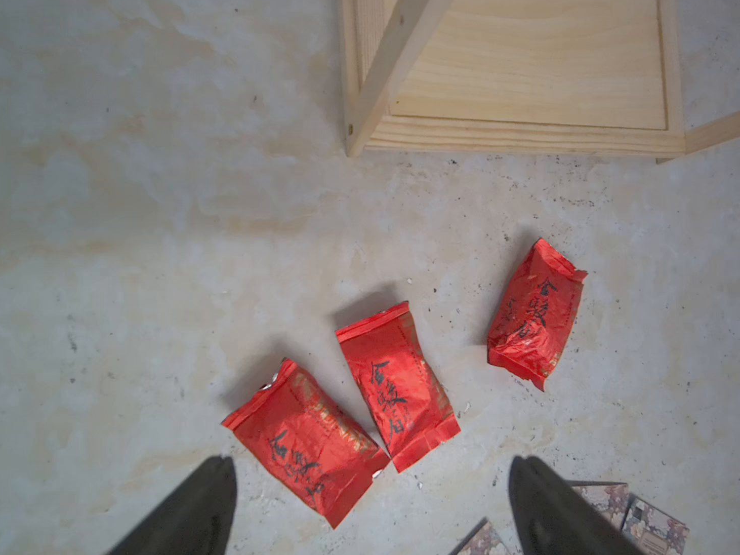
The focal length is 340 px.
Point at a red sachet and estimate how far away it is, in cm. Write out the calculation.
Position in the image: (403, 393)
Endpoints: (370, 317), (428, 451)
Span in the image = √((428 − 370)² + (451 − 317)²) = 146 px
Actual span ≈ 9.7 cm
Depth = focal length × actual span ÷ span in the image = 340 × 9.7 ÷ 146 = 22.6 cm
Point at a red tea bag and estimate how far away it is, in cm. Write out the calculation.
Position in the image: (312, 446)
Endpoints: (258, 391), (362, 495)
Span in the image = √((362 − 258)² + (495 − 391)²) = 147 px
Actual span ≈ 9.1 cm
Depth = focal length × actual span ÷ span in the image = 340 × 9.1 ÷ 147 = 21.0 cm
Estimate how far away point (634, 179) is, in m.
0.310
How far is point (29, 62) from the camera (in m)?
0.196
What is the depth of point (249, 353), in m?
0.224
